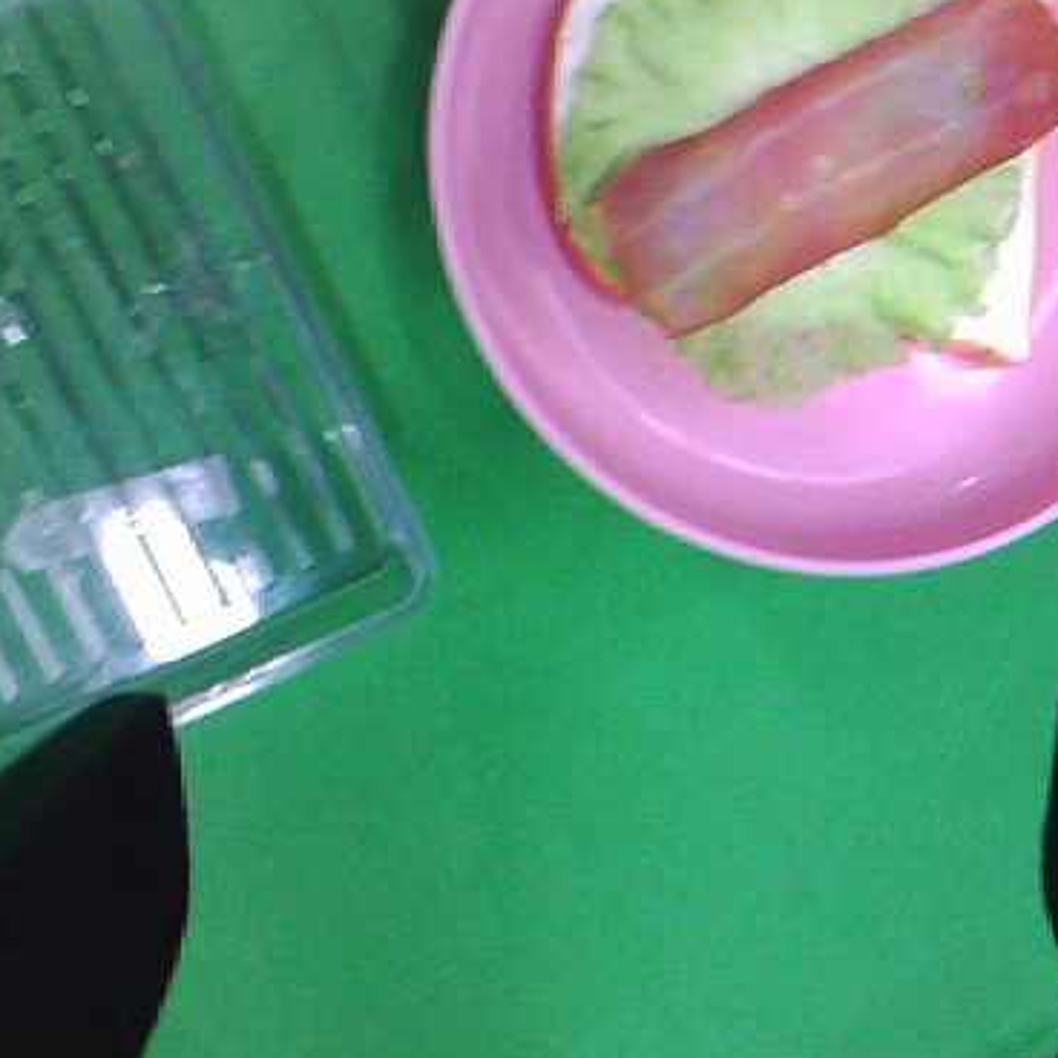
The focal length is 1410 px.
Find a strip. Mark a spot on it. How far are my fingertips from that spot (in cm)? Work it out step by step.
Where the fingertips would meet: pixel (611, 786), depth ~ 12.1 cm
Strip: pixel (717, 217), depth ~ 34.8 cm
Forward = object depth - fingertip depth = 34.8 - 12.1 = 22.7 cm
Right of the fingertips ~ 2.6 cm
Down from the fingertips ~ -8.0 cm
Total distance = sqrt(forward**2 + right**2 + down**2) = sqrt(22.7**2 + 2.6**2 + (-8.0)**2) = 24.2 cm
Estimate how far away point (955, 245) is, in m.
0.362
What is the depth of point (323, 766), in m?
0.365
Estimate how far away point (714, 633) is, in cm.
38.3
